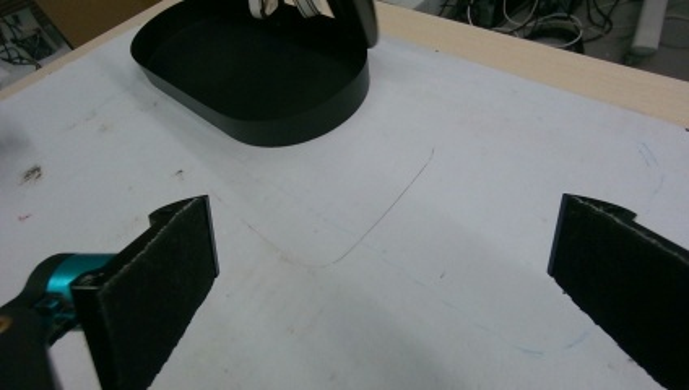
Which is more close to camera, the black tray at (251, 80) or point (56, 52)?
The black tray at (251, 80)

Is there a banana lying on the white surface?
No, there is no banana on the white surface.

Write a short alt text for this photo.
Two dark gripper jaws open over a marked white tabletop with a black container near the far edge.

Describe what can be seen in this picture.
A robot-style gripper with two black jaws is held open above a scuffed white surface, with a rounded black container behind it and some cables in the background.

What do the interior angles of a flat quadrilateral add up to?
They add up to 360 degrees.

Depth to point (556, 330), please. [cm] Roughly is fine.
Approx. 18 centimeters

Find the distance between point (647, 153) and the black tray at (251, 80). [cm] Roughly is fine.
Approx. 33 centimeters

